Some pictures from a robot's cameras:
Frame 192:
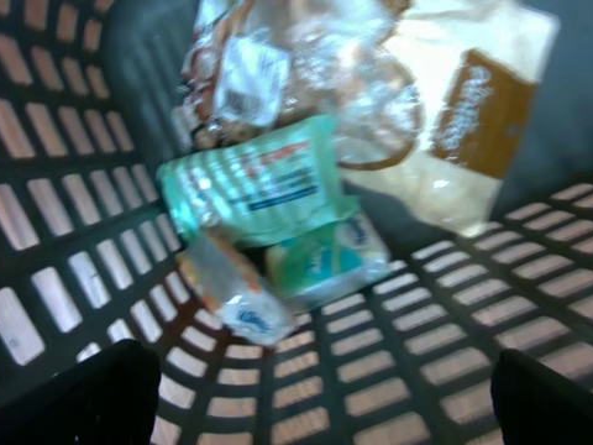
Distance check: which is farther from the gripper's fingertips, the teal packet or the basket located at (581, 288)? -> The teal packet.
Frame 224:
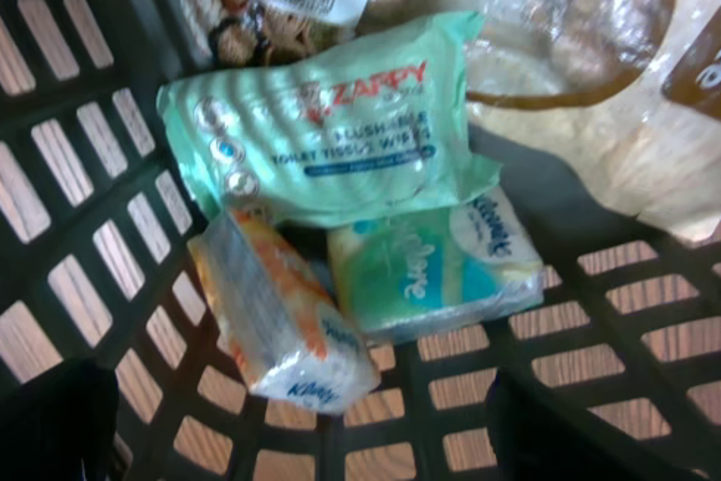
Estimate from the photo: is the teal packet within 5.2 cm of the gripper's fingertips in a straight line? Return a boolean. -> False
